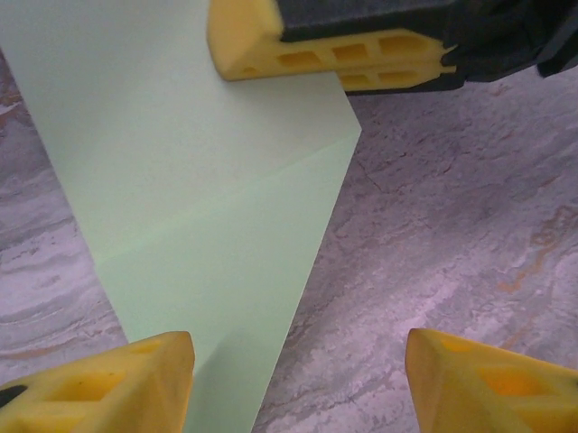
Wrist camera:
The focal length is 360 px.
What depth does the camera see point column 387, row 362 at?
136 mm
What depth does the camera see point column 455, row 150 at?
155 mm
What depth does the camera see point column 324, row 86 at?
105 mm
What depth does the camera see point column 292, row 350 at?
131 mm
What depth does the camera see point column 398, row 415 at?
134 mm
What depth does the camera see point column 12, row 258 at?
122 mm
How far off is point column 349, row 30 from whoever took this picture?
67 mm
